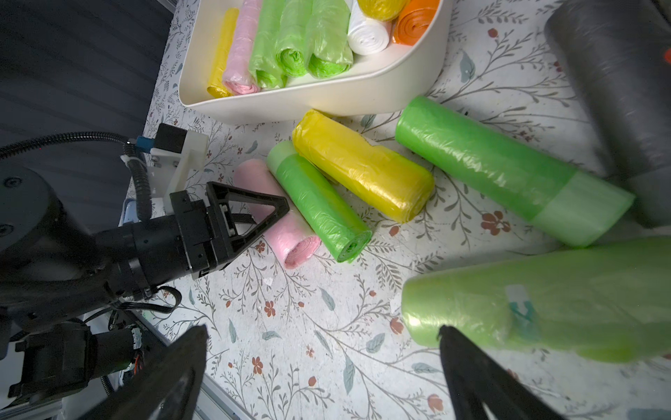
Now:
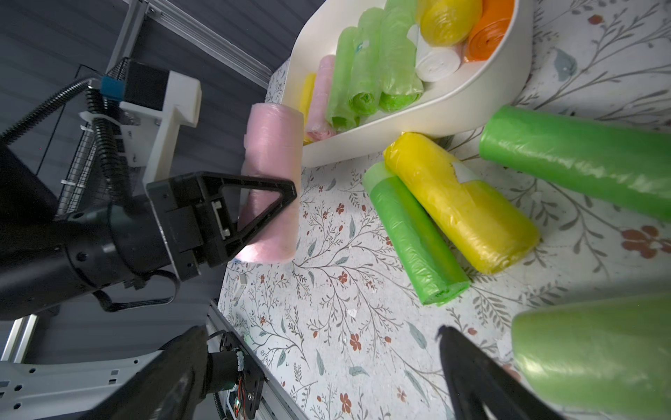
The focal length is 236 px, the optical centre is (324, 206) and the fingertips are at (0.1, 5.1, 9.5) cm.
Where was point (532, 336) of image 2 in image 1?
[417, 297]
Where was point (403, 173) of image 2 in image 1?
[312, 150]
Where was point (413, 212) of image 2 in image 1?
[321, 184]
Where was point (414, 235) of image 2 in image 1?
[323, 200]
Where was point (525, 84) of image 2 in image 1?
[437, 78]
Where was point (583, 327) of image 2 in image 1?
[450, 289]
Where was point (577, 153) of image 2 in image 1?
[466, 149]
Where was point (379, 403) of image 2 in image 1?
[289, 361]
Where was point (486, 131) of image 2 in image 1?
[403, 117]
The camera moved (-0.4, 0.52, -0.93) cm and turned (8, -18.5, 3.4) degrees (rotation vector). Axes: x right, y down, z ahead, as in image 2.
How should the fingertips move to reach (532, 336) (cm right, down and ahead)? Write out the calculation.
Same point in image 1: (417, 297)
Lens distortion: small
With the camera's turn undone = (417, 297) rotated by (-8, 18.5, -3.4) degrees = (544, 354)
Shift in y = 354 − 336 = 18 px
Pixels from centre = 354 − 206 = 148 px
Depth = (focal length × move down − pixels from centre × move ahead) ÷ shift = (236 × 0.52 − 148 × (-0.93)) ÷ 18 = (122.72 − (-137.64)) ÷ 18 = 260.36 ÷ 18 = 14.5 cm
Right of the camera ≈ 12.8 cm
Down from the camera ≈ 7.5 cm
From the fingertips = (right, down, depth) − fingertips = (12.8, 7.5, 14.5) − (0.1, 5.1, 9.5) = (12.7, 2.4, 5.0) cm
Between the fingers? no
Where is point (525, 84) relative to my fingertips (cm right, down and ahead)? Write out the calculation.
Same point in image 1: (437, 78)
Lens distortion: small
With the camera's turn undone = (437, 78) rotated by (-8, 18.5, -3.4) degrees = (529, 84)
Shift in x = 529 − 525 = 4 px, too small to triangulate
Estimated depth ≈ 21.3 cm
Right of the camera ≈ 18.2 cm
Down from the camera ≈ -10.2 cm
From the fingertips = (right, down, depth) − fingertips = (18.2, -10.2, 21.3) − (0.1, 5.1, 9.5) = (18.1, -15.3, 11.8) cm
Between the fingers? no
